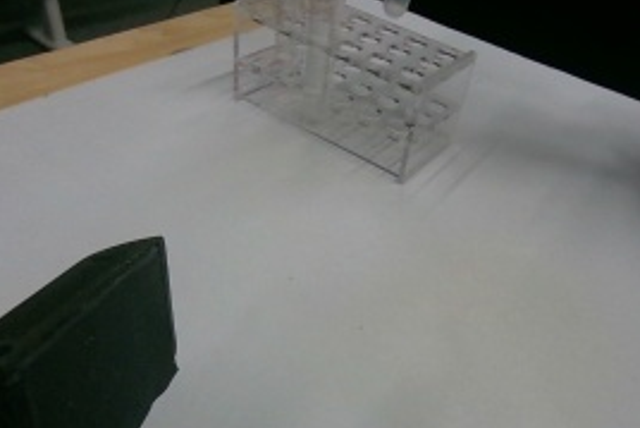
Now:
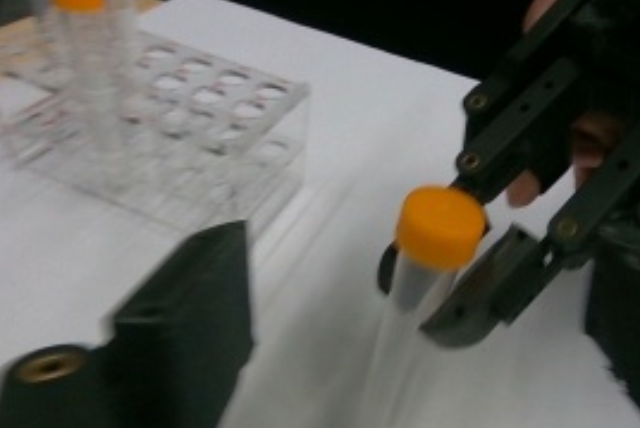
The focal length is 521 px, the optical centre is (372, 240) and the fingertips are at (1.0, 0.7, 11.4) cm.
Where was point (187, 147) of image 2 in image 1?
[384, 82]
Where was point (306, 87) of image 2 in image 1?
[473, 55]
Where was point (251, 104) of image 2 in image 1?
[430, 61]
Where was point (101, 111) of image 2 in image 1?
[318, 53]
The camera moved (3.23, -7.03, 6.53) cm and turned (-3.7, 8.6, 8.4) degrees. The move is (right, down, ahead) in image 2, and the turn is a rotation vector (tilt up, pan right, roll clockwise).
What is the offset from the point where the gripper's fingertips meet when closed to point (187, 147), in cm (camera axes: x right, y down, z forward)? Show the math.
In image 1: (384, 82)
Lens distortion: small
Without the rotation = (384, 82) rotated by (3.7, -8.6, -8.4) degrees = (278, 48)
Shift in y = 48 − 147 = -99 px
Pixels from centre = 48 − 240 = -192 px
Depth = (focal length × move down − pixels from centre × move ahead) / shift = (521 × (-7.03) − (-192) × 6.53) / (-99) = (-3662.63 − (-1253.76)) / (-99) = -2408.87 / (-99) = 24.3 cm
Right of the camera = (x − centre x) × depth / focal length = (187 − 372) × 24.3 / 521 = -8.6 cm
Down from the camera = (y − centre y) × depth / focal length = (147 − 240) × 24.3 / 521 = -4.3 cm
From the fingertips = (right, down, depth) − fingertips = (-8.6, -4.3, 24.3) − (1.0, 0.7, 11.4) = (-9.6, -5.0, 12.9) cm
Between the fingers? no
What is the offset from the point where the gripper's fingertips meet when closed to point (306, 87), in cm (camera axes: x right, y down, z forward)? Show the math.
In image 1: (473, 55)
Lens distortion: small
Without the rotation = (473, 55) rotated by (3.7, -8.6, -8.4) degrees = (365, 12)
Shift in y = 12 − 87 = -75 px
Pixels from centre = 12 − 240 = -228 px
Depth = (focal length × move down − pixels from centre × move ahead) / shift = (521 × (-7.03) − (-228) × 6.53) / (-75) = (-3662.63 − (-1488.84)) / (-75) = -2173.79 / (-75) = 29.0 cm
Right of the camera = (x − centre x) × depth / focal length = (306 − 372) × 29.0 / 521 = -3.7 cm
Down from the camera = (y − centre y) × depth / focal length = (87 − 240) × 29.0 / 521 = -8.5 cm
From the fingertips = (right, down, depth) − fingertips = (-3.7, -8.5, 29.0) − (1.0, 0.7, 11.4) = (-4.7, -9.2, 17.6) cm
Between the fingers? no
